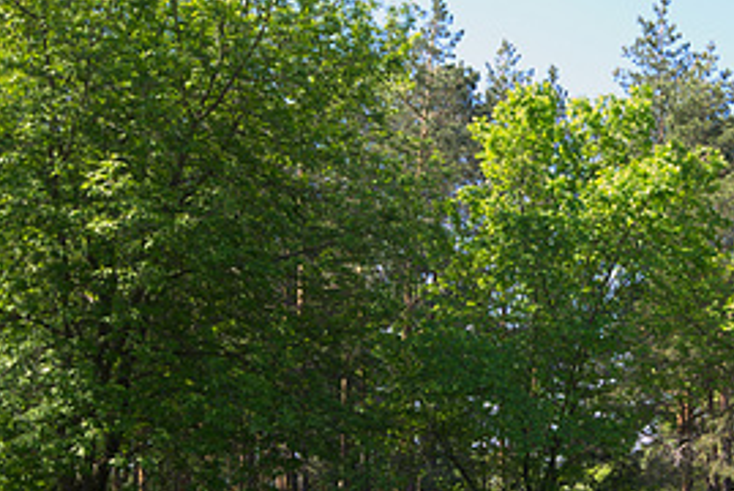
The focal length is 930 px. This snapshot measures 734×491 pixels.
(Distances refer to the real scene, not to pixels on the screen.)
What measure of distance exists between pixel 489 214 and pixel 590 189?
277cm

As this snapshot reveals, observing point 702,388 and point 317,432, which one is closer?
point 317,432

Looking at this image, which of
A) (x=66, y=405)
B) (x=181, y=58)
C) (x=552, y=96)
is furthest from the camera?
(x=552, y=96)

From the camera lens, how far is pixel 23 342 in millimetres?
16536

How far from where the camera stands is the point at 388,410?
20.0 meters

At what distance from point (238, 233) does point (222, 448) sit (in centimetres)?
402

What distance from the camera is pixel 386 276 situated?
74.6 ft

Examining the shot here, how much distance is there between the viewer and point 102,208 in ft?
54.4

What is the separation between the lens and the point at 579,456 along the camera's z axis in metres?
22.0

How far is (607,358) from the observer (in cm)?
2179

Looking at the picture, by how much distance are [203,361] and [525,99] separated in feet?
35.2

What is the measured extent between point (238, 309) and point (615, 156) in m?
10.9

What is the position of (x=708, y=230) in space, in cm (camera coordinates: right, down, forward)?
(946, -44, 2491)

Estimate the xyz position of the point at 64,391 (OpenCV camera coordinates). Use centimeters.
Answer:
(-473, 238, 1583)

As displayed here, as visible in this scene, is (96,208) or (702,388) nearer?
(96,208)

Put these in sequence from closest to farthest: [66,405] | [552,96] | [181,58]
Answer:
[66,405], [181,58], [552,96]

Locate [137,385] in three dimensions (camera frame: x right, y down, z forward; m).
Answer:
(-4.11, 2.63, 18.01)

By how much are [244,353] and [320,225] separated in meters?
2.91

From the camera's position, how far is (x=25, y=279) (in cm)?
1722

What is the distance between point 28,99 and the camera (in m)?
17.3

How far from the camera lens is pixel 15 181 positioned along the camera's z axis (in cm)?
1681

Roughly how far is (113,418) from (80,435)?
1.83 feet
